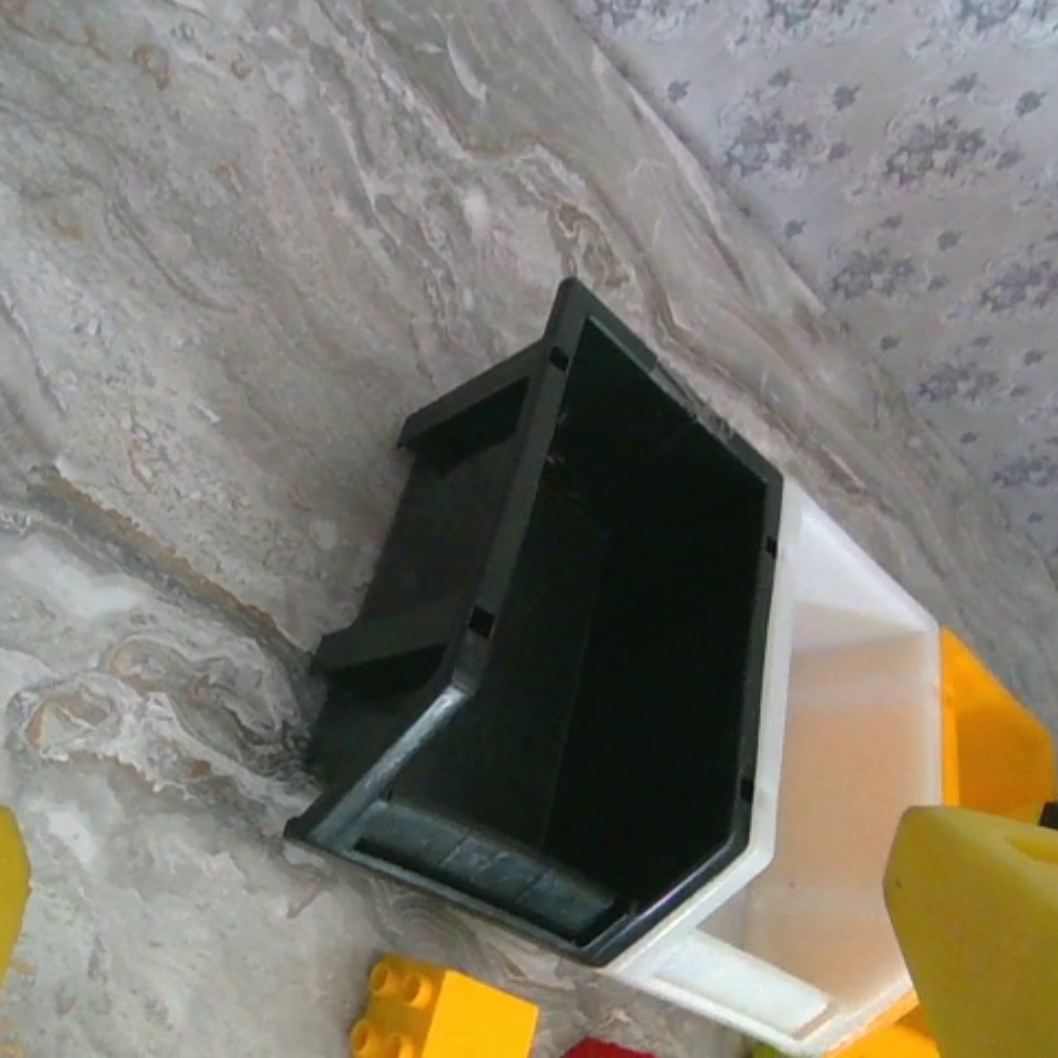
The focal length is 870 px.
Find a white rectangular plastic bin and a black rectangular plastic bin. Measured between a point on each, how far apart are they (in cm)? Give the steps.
White rectangular plastic bin: pixel (836, 699), depth ≈ 39.4 cm
Black rectangular plastic bin: pixel (532, 748), depth ≈ 31.8 cm
Gap across the image ≈ 14.7 cm
Depth gap = 39.4 − 31.8 = 7.6 cm
Total distance = √(gap across the image² + depth gap²) = √(14.7² + 7.6²) = 16.5 cm
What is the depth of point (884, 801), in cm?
35.5
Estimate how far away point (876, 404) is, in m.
0.578
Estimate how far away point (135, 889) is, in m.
0.226
